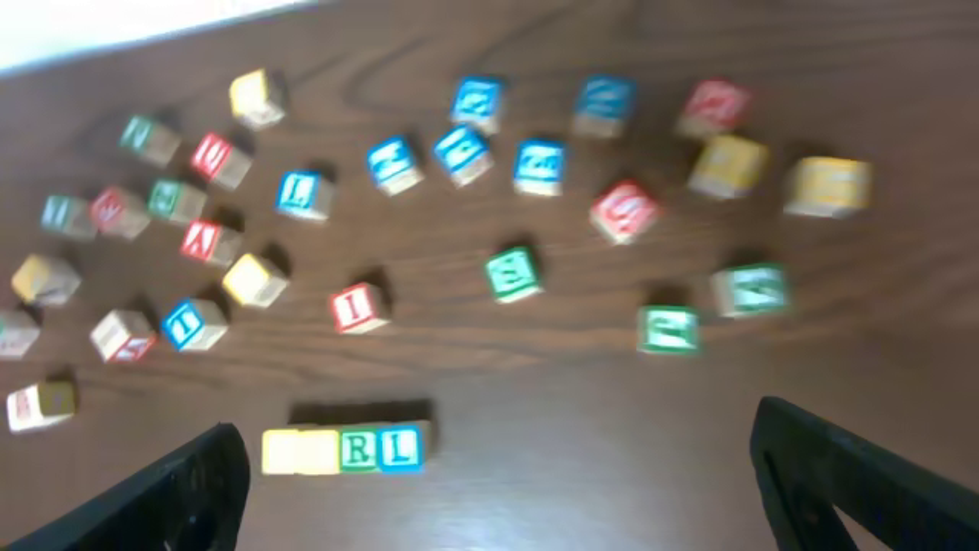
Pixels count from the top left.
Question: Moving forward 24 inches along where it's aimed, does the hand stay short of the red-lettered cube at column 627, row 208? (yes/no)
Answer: no

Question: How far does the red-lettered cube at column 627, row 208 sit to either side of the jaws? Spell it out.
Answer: four inches right

